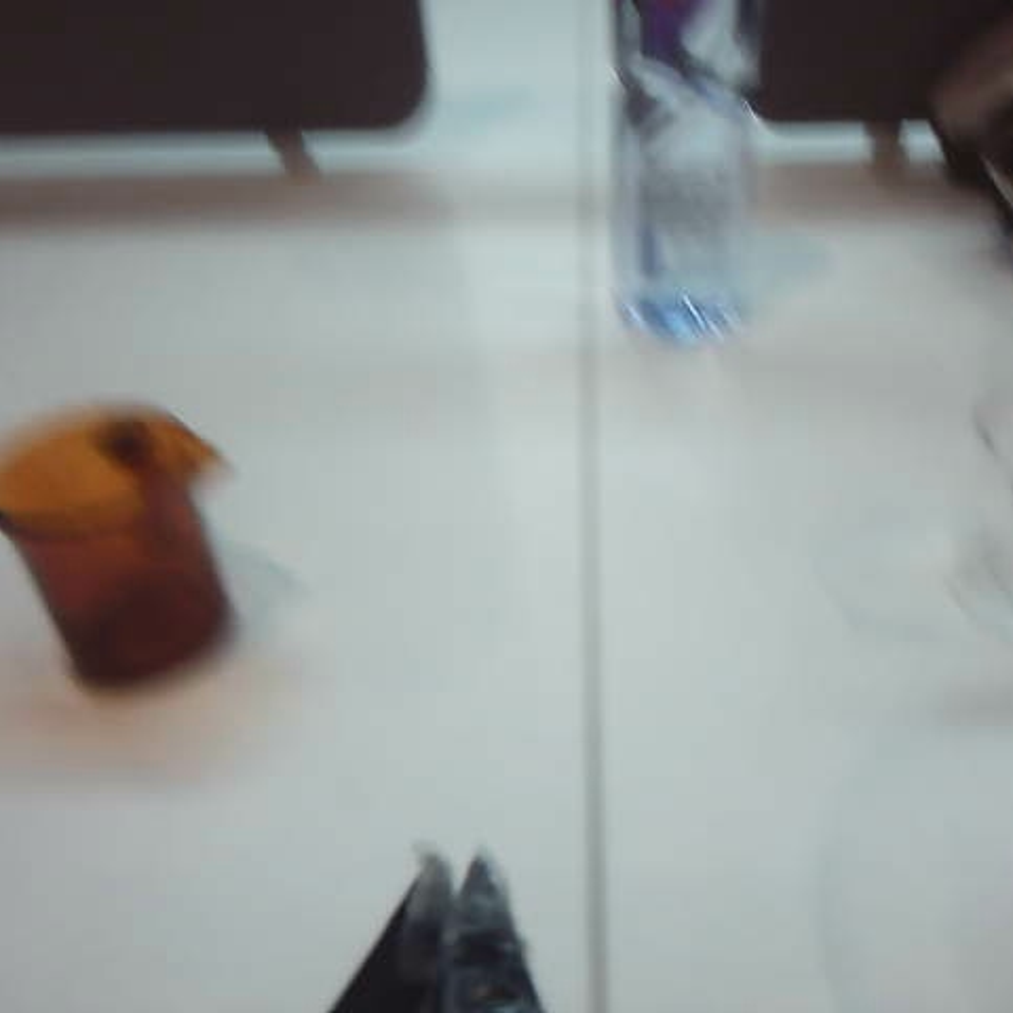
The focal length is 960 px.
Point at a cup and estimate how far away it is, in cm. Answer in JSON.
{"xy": [106, 541], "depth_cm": 25.6}
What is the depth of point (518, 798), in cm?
25.2
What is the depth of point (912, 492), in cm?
35.2
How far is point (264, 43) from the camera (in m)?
0.607
